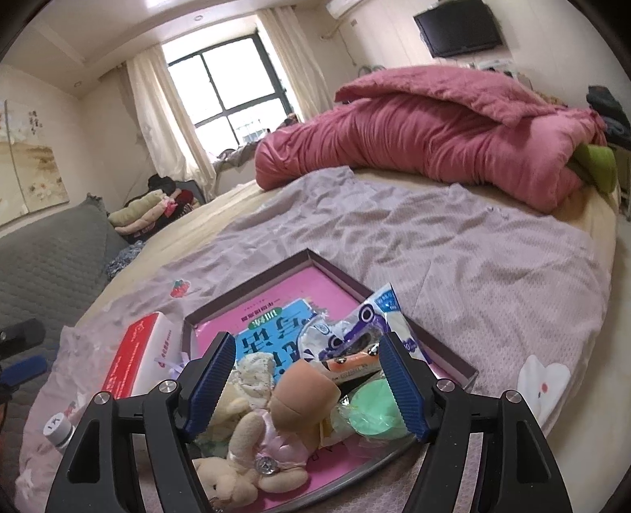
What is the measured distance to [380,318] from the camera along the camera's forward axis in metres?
0.180

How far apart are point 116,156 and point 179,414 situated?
3.159 m

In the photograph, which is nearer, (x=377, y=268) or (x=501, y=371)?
(x=501, y=371)

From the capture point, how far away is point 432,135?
1.520ft

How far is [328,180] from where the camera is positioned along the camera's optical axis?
718mm

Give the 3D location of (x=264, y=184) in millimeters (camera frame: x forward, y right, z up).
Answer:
(1140, -240, 345)

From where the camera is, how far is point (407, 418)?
0.229 ft

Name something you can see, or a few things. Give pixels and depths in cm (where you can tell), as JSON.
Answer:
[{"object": "white-capped bottle", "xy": [58, 427]}, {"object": "red tissue pack", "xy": [131, 361], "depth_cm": 19.5}, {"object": "cartoon wipes packet", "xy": [354, 336], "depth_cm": 18.8}, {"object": "dark shallow tray", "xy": [249, 292], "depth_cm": 36.4}, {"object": "rolled pink quilt", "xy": [434, 134], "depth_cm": 45.8}]

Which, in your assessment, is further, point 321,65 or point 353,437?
point 321,65

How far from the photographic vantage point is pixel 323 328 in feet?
0.660

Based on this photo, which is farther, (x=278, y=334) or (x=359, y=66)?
(x=359, y=66)

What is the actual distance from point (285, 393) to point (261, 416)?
0.032 m

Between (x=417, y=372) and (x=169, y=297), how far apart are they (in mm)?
558

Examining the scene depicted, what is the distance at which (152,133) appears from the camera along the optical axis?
206.3cm

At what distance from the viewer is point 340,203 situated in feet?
1.896

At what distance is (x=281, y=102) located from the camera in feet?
10.761

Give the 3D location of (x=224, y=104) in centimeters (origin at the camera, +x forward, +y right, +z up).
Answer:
(293.7, -129.2, 221.6)

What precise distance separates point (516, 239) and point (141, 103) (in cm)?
319.3
